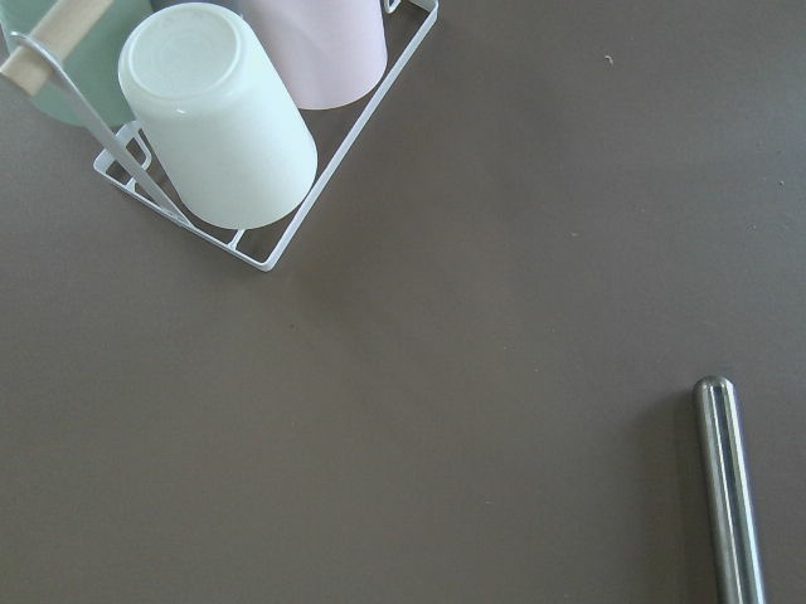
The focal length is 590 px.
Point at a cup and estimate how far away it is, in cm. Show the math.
Location: (224, 128)
Edges: (155, 149), (281, 81)
Size in pixels = sqrt((281 - 155)^2 + (149 - 81)^2) = 143 px
Physical size: about 6.2 cm
Depth = focal length * physical size / size in pixels = 590 * 6.2 / 143 = 25.6 cm
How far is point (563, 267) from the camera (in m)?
0.391
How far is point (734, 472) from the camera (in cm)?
34.7
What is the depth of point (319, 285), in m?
0.383
